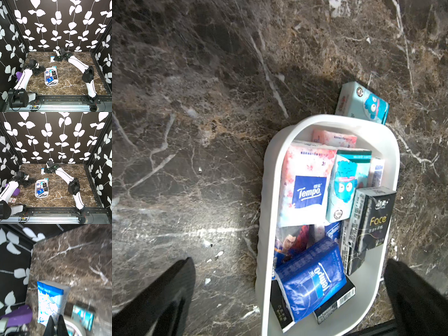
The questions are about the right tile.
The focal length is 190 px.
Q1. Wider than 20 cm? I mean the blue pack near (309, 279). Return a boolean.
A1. false

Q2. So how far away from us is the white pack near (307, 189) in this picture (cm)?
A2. Estimated at 17 cm.

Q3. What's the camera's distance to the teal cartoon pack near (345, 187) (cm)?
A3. Its depth is about 19 cm.

